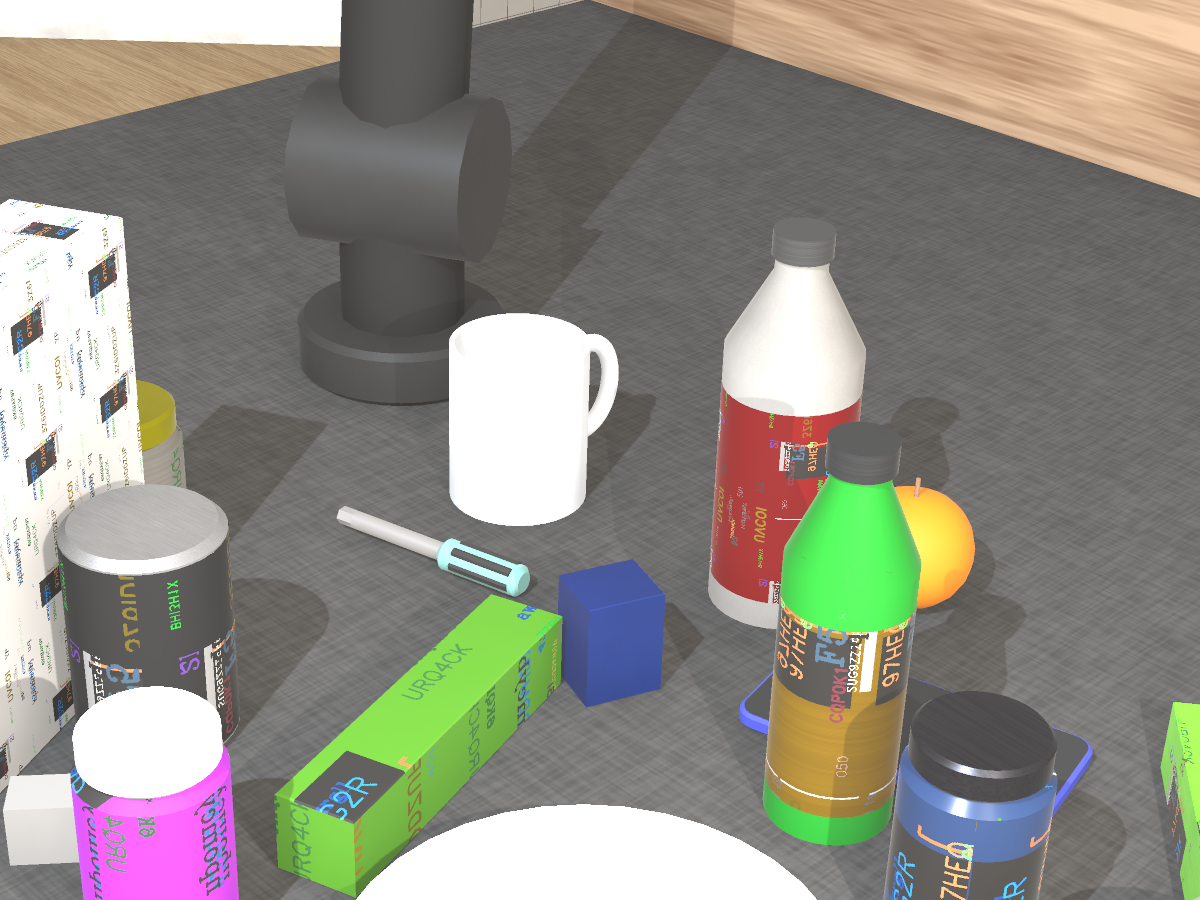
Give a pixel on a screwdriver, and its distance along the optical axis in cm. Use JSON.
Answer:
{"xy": [448, 554], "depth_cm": 108.6}

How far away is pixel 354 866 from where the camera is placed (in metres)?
0.86

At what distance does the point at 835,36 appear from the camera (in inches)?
71.67

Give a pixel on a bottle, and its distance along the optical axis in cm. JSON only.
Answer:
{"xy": [843, 647], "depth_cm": 86.2}

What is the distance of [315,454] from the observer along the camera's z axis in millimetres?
1206

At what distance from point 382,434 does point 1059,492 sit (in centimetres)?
39.2

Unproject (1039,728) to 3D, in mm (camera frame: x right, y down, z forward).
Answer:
(169, 107, 807)

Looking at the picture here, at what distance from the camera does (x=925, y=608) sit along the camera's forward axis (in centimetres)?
108.1

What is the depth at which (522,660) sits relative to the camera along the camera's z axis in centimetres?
96.3

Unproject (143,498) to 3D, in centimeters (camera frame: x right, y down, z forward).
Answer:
(-20.4, 2.2, 93.6)

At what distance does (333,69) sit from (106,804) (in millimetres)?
1134

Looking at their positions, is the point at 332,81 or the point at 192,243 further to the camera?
the point at 192,243

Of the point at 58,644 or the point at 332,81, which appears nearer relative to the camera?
the point at 58,644

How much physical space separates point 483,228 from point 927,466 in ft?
0.98

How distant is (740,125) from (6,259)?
92.7cm

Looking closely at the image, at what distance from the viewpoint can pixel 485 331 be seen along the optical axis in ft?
3.81

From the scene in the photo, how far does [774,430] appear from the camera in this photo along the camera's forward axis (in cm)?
100.7

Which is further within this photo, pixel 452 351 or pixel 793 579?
pixel 452 351

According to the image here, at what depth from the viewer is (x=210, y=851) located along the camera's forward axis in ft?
2.63
